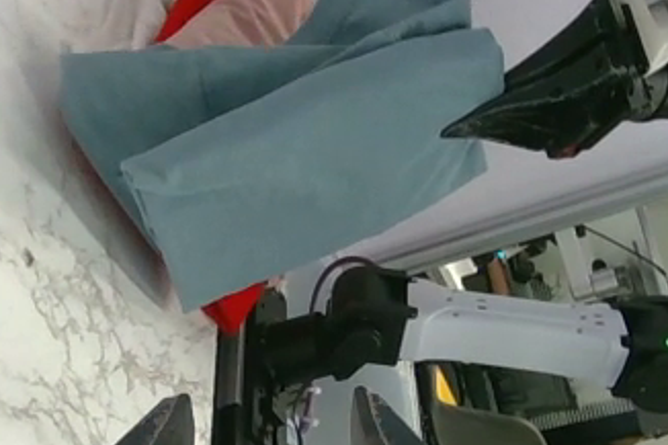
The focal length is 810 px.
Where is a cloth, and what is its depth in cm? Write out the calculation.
Position in the image: (257, 160)
Edges: (112, 189), (493, 39)
Span in the image = √((493 - 112)² + (189 - 39)²) = 409 px
True span ≈ 27.4 cm
Distance = focal length · true span / span in the image = 810 · 27.4 / 409 = 54.3 cm
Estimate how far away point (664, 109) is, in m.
0.540
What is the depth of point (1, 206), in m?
0.482
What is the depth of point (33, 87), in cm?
55.1
